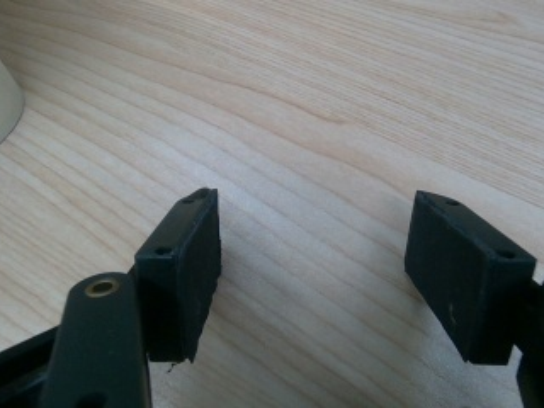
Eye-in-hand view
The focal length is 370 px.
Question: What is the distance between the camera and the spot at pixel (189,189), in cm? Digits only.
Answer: 12

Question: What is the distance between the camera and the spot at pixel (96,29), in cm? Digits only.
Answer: 17

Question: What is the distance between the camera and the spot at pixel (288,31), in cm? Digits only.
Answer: 16

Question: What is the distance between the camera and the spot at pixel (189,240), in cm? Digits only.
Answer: 7

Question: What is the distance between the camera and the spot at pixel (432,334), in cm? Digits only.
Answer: 10

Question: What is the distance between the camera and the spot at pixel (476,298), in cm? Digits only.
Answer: 7

